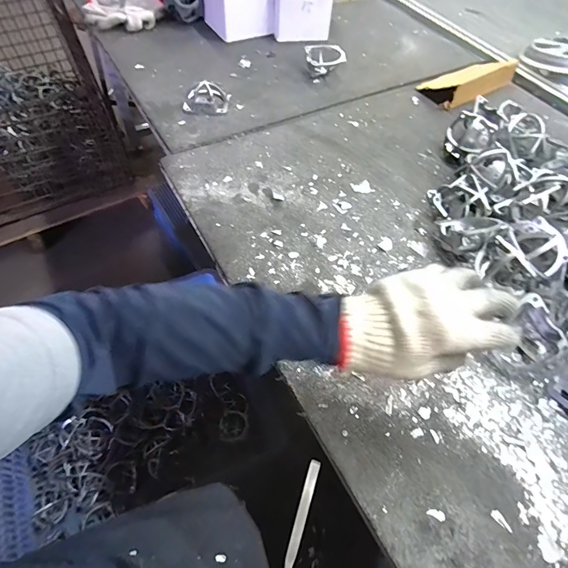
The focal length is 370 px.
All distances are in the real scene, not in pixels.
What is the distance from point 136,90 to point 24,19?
1.131m

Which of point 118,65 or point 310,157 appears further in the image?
point 118,65

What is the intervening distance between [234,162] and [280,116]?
166 millimetres

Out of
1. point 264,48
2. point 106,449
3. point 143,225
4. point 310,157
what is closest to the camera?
point 310,157

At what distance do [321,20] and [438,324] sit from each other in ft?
2.811

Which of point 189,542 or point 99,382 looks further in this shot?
point 189,542

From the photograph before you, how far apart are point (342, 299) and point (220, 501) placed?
0.339 meters

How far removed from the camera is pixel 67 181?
131.2cm

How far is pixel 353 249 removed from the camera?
551 mm

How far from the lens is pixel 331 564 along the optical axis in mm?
533

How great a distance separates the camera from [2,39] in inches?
55.15

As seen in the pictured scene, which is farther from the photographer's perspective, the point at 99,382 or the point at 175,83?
the point at 175,83

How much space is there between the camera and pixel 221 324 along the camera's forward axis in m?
0.326

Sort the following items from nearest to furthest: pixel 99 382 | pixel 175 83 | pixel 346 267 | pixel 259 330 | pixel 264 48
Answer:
pixel 99 382 < pixel 259 330 < pixel 346 267 < pixel 175 83 < pixel 264 48

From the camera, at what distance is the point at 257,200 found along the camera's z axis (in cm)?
59.7

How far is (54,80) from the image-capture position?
158.0 cm

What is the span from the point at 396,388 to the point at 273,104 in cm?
60.0

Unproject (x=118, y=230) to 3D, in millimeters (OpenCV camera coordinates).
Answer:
(-669, -216, 1508)

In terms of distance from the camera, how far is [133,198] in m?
1.459

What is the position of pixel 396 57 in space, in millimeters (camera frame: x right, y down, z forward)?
(265, -533, 874)

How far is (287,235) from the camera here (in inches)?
22.02

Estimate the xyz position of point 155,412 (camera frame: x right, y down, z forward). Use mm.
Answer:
(-363, 363, 1049)

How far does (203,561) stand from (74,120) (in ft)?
4.277
